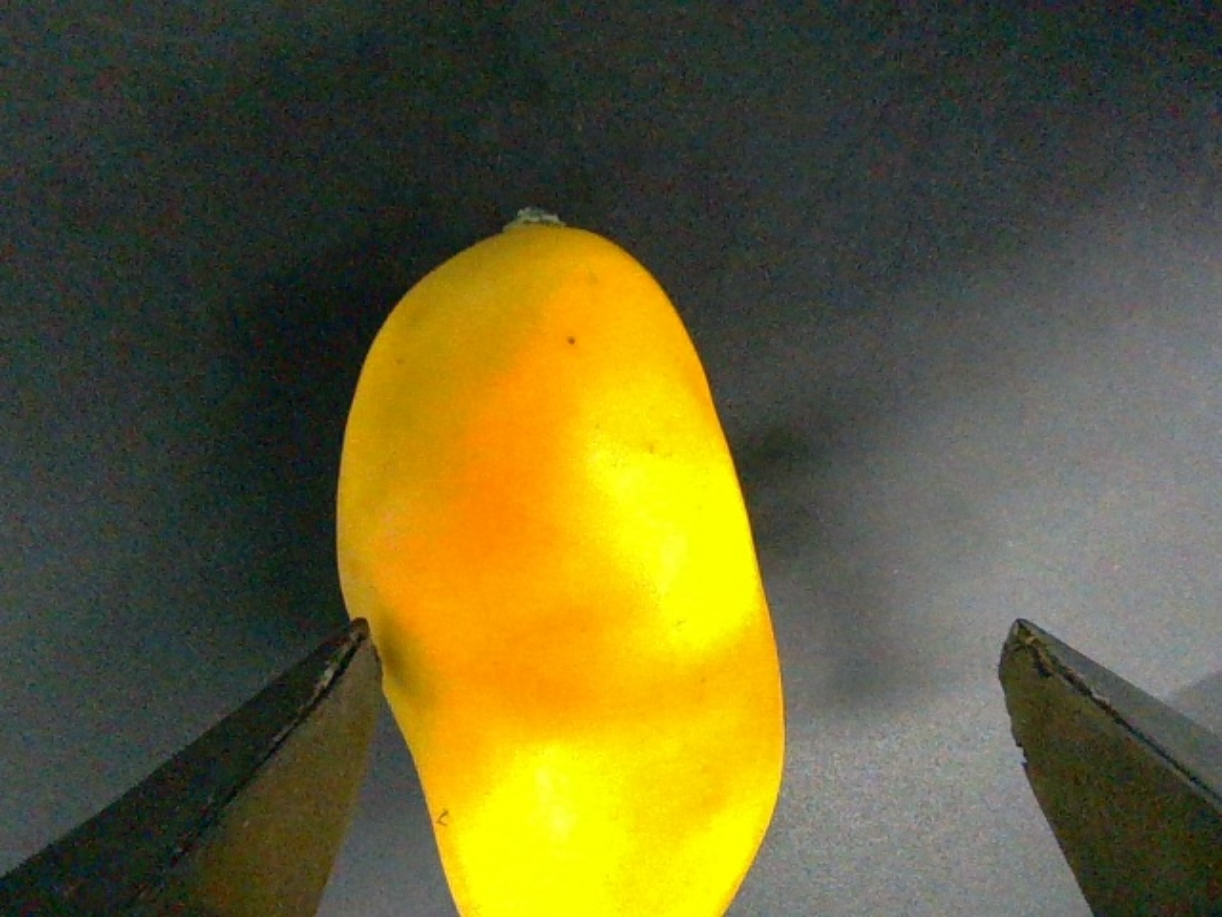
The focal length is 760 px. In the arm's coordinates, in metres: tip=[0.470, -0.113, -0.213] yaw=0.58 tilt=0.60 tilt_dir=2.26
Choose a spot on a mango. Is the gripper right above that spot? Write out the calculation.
Mango: at (564, 572)
Going straight down, the gripper lands at: (671, 638)
Gap right in the image ≈ -0.013 m
Gap up in the image ≈ 0.009 m
Image right, in the arm's axes = (cos(yaw), sin(yaw)) = (cos(0.58), sin(0.58)) = (0.836, 0.548)
Image up, in the arm's axes = (-sin(yaw), cos(yaw)) = (-0.548, 0.836)
Move = gap right * image right + gap up * image up = -0.013 * (0.836, 0.548) + 0.009 * (-0.548, 0.836) = (-0.016, 0.000) m
Goal = tip + move = (0.470, -0.113) + (-0.016, 0.000) = (0.454, -0.113) m
Distance to move = sqrt((-0.016)^2 + 0.000^2) = 0.016 m
Lined up (within 0.02 m)? 0.016 < 0.02, so yes
